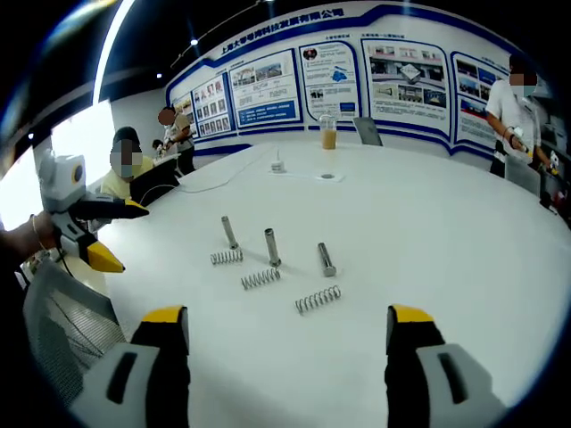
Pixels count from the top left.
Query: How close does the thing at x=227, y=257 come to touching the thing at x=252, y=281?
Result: 4.3 cm
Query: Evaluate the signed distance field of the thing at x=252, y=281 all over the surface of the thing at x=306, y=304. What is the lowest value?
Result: 4.5 cm
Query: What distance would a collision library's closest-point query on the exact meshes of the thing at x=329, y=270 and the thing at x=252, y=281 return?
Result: 5.8 cm
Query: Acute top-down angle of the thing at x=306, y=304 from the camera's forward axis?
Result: 73 deg
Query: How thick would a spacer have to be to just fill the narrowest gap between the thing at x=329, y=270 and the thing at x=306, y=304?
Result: 1.7 cm
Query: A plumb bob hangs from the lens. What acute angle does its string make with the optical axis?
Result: 60 deg
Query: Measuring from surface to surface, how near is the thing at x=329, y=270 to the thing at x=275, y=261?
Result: 5.6 cm
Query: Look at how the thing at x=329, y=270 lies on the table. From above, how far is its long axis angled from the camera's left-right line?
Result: 89 deg
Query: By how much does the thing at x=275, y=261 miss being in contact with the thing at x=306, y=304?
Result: 6.9 cm
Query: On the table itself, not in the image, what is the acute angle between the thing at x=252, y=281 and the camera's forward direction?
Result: 77 deg
